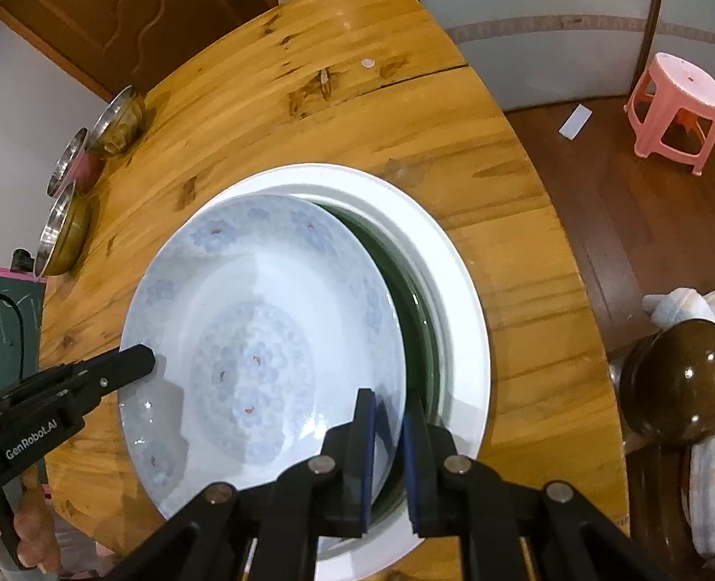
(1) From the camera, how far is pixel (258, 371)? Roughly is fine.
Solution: 6 inches
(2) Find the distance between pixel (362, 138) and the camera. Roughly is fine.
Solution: 8 inches
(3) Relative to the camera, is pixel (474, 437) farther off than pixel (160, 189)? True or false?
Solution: False
